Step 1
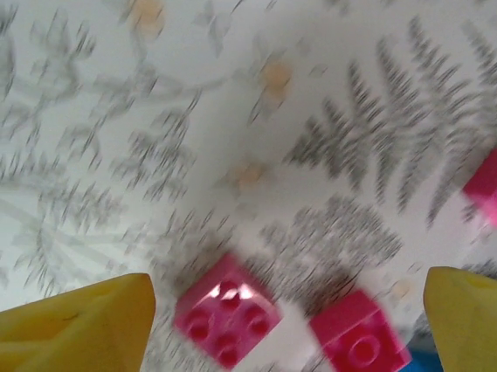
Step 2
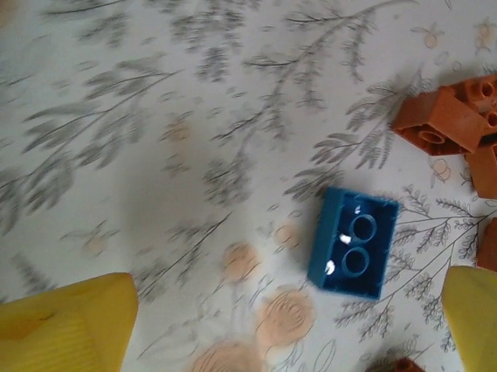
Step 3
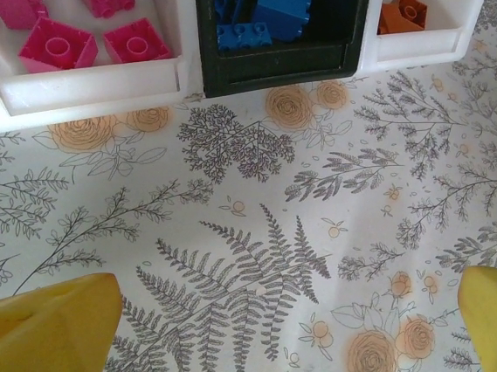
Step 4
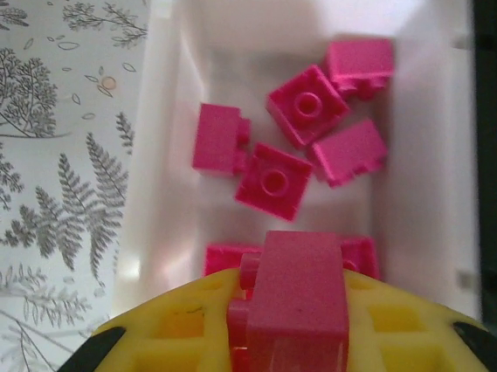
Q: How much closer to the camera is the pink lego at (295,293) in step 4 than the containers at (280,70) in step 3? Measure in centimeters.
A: 16.7 centimeters.
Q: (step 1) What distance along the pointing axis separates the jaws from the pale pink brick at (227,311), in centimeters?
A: 2.6 centimeters.
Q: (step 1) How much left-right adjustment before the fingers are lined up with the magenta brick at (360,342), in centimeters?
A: Right 3.1 centimeters.
